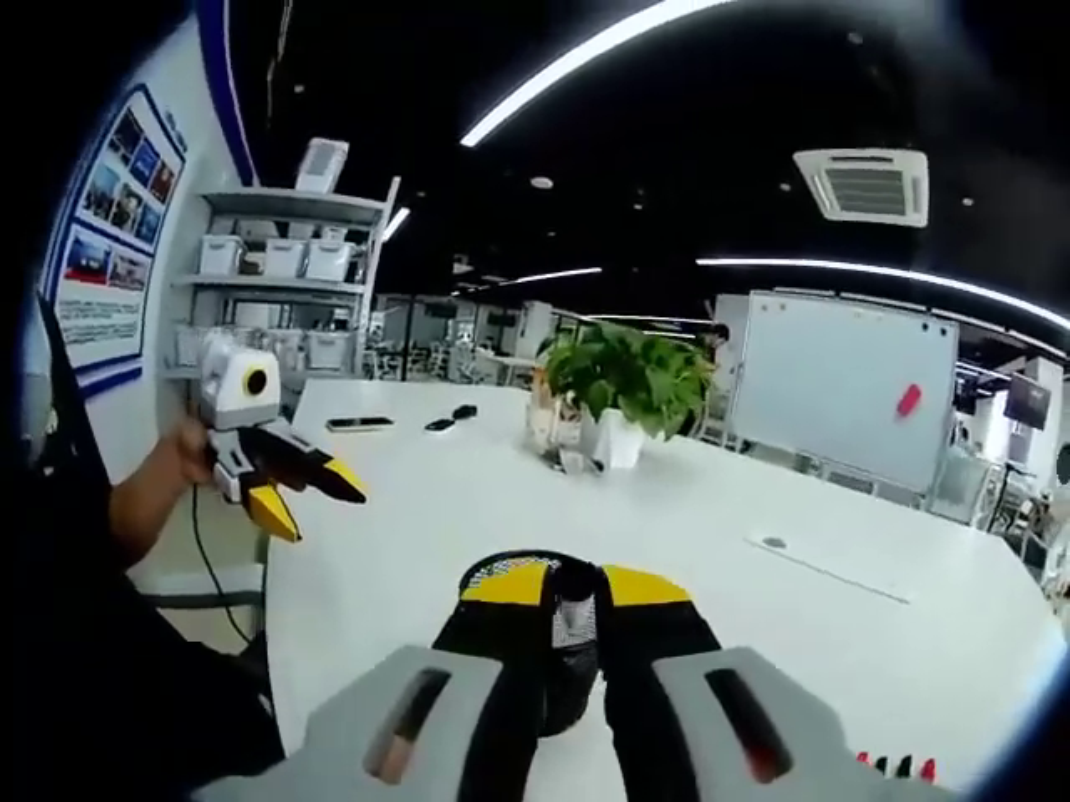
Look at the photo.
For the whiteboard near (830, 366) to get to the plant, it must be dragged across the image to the left.
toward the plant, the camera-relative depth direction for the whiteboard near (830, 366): closer
